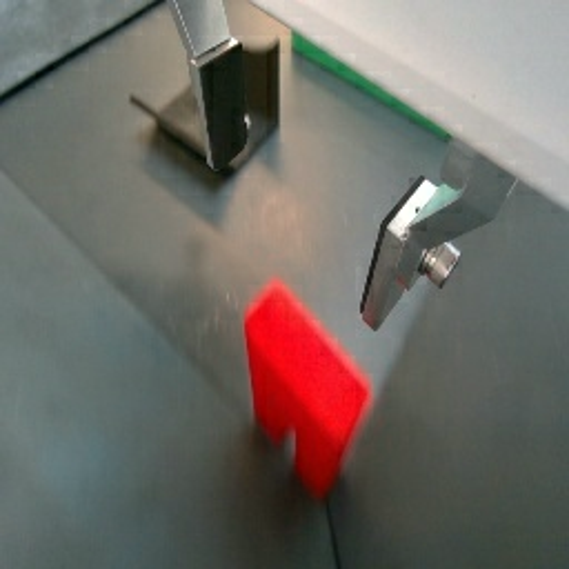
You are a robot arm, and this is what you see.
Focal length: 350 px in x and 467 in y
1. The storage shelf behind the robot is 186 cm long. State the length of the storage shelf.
186 cm
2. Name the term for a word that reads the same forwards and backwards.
A palindrome
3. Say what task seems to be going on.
Picking up or placing a block
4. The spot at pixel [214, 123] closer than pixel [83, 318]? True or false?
True.
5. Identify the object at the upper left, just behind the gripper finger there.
It is a dark, bent piece with an upright side, resting on the grey surface.
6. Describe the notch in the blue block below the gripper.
The notched block is red, not blue, and its notch is a small gap in its lower edge.
